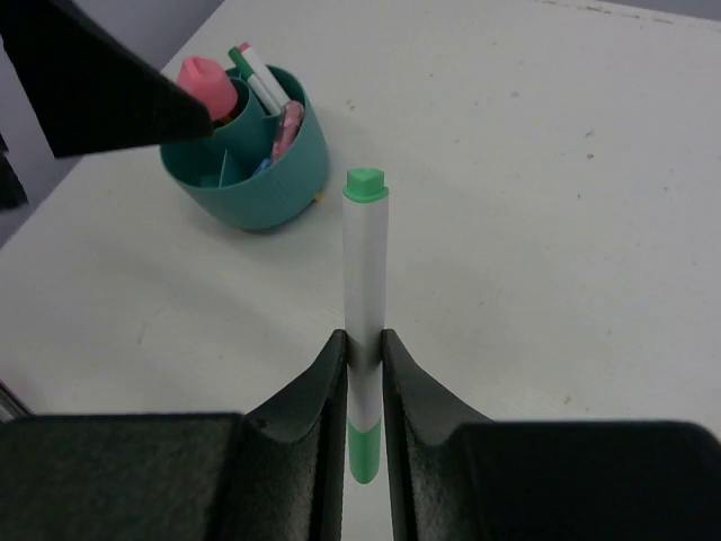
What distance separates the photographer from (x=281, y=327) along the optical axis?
41.6cm

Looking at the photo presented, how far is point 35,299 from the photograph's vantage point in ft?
1.624

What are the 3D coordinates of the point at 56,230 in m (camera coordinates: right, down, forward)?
(-0.379, -0.057, 0.531)

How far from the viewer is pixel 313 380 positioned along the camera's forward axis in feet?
0.325

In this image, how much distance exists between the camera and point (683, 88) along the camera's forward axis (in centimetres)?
42.9

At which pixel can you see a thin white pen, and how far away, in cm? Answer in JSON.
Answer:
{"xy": [365, 271], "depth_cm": 12.8}

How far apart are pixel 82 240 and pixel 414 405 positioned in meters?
0.557

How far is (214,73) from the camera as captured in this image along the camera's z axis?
347 millimetres

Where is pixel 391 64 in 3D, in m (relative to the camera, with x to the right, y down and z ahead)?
(0.026, -0.253, 0.526)

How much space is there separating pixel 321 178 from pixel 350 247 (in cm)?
33.5

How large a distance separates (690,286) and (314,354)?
0.317m

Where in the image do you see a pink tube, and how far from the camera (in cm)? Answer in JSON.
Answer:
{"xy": [208, 85], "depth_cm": 34.5}

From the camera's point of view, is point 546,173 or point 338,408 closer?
point 338,408

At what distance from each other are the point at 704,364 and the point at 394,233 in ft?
0.892

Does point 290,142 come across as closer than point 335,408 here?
No

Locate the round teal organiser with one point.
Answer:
(249, 168)

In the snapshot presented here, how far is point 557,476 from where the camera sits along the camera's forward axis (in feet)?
0.103

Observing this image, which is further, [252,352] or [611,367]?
[252,352]

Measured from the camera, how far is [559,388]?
1.130 ft

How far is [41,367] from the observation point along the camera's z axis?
0.456 metres
